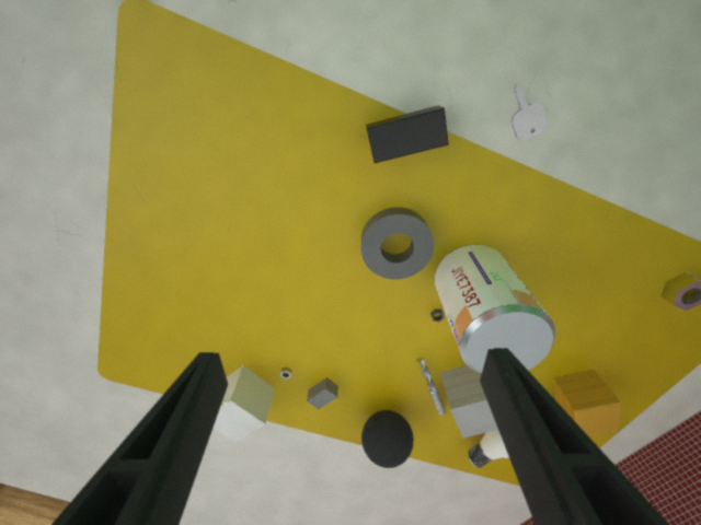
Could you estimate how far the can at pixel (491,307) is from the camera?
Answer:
265 mm
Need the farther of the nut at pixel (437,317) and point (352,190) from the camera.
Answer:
The nut at pixel (437,317)
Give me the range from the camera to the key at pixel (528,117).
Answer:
295 mm
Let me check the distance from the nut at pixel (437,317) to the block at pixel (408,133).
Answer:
208 mm
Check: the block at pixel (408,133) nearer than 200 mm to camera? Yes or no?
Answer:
No
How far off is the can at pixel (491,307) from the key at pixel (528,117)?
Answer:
164 mm
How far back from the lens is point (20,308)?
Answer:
402 mm
